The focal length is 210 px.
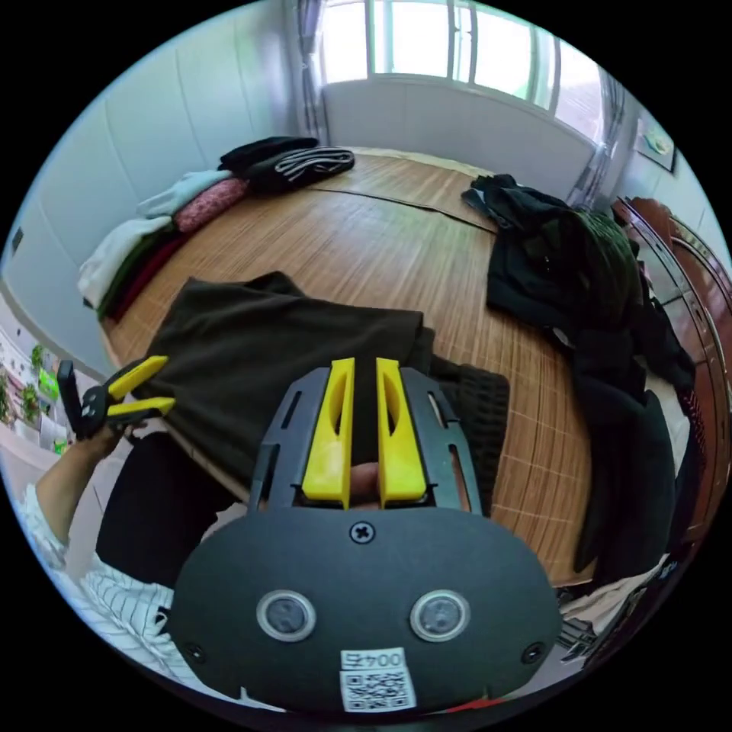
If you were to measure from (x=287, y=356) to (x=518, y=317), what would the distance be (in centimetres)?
43.4

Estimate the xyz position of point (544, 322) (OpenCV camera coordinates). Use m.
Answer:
(0.354, -0.099, 0.336)

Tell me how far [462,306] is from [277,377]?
1.158ft

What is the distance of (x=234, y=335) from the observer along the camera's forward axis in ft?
1.026

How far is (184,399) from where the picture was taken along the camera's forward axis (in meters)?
0.265

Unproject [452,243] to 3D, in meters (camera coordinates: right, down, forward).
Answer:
(0.217, -0.332, 0.467)

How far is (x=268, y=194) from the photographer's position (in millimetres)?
647

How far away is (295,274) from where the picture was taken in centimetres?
41.8

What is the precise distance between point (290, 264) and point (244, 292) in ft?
0.472

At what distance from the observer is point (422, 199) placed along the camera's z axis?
0.576m

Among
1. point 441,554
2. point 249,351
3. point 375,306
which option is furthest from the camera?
point 375,306

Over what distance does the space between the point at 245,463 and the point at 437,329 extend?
359mm

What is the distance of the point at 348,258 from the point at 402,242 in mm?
147

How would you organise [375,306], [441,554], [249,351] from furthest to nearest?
[375,306], [249,351], [441,554]

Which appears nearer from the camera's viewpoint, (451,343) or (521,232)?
(451,343)

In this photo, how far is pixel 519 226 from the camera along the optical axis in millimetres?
446

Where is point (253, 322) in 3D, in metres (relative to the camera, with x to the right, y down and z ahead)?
(-0.190, -0.083, 0.316)

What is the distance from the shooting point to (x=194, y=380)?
0.919 ft

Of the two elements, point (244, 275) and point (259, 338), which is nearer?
point (259, 338)

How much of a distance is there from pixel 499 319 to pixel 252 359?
17.88 inches

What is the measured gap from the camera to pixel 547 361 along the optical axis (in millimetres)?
333

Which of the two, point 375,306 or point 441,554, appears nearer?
point 441,554

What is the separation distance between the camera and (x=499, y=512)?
0.233m
